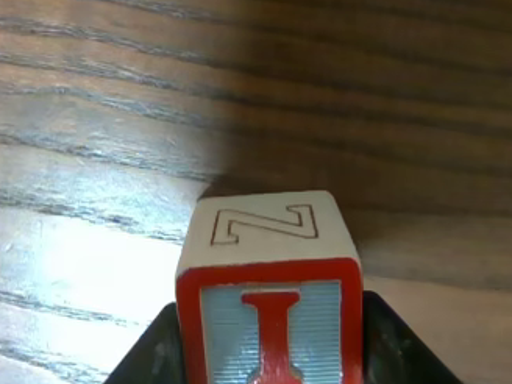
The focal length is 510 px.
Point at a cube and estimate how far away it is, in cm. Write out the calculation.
Location: (269, 269)
Endpoints: (179, 310), (361, 298)
Size in the image = sqrt((361 - 179)^2 + (310 - 298)^2) = 182 px
Actual size: about 3.0 cm
Distance = focal length * actual size / size in the image = 510 * 3.0 / 182 = 8.4 cm
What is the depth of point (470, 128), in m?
0.105
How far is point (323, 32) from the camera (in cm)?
9.9
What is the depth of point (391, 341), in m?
0.075
